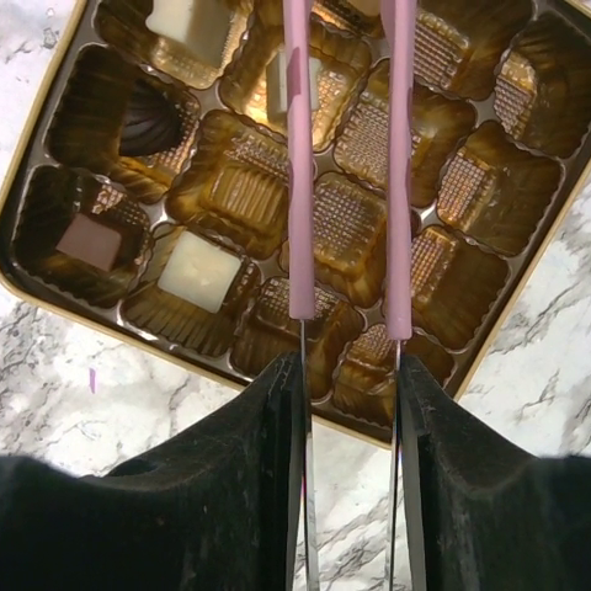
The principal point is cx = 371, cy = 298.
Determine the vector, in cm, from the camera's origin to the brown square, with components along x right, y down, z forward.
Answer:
(-10.5, -2.1, 19.8)
